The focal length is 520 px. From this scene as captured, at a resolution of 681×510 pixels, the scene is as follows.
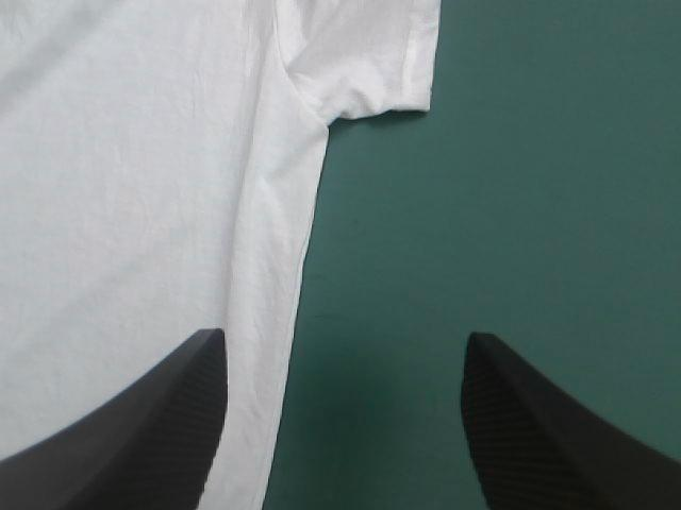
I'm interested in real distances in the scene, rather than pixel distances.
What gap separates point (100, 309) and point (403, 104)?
204 millimetres

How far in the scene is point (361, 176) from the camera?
0.306m

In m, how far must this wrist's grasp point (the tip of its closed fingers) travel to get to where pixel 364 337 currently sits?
0.164

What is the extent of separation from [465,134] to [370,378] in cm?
15.2

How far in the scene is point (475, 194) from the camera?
0.304m

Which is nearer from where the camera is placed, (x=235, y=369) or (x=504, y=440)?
(x=504, y=440)

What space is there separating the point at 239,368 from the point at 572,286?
7.31 inches

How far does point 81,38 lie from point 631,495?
13.77 inches

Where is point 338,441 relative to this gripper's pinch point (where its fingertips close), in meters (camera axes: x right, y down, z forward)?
(-0.002, 0.076, 0.149)

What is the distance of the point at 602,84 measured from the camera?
323 mm

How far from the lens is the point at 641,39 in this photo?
330 mm

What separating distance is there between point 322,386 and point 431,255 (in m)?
0.093

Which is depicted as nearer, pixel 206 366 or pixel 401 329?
pixel 206 366

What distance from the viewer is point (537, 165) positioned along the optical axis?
310 mm

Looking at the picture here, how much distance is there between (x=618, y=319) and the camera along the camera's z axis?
289 mm

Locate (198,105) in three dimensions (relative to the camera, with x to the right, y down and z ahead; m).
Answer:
(-0.082, -0.073, 0.309)

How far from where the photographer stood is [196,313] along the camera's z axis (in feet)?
0.918

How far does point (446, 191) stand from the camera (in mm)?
305

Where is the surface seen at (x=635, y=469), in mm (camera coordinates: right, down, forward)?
(39, 31, 70)

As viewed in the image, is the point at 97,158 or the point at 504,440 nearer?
the point at 504,440

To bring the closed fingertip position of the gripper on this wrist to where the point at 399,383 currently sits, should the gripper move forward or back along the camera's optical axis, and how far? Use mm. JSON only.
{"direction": "forward", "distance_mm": 156}

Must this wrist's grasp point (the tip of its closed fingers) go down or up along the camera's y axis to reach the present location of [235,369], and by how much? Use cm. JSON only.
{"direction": "down", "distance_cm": 3.8}

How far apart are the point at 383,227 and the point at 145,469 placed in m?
0.231

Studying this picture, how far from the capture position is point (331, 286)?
0.952ft

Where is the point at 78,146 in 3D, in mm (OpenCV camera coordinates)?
(-148, -48, 300)
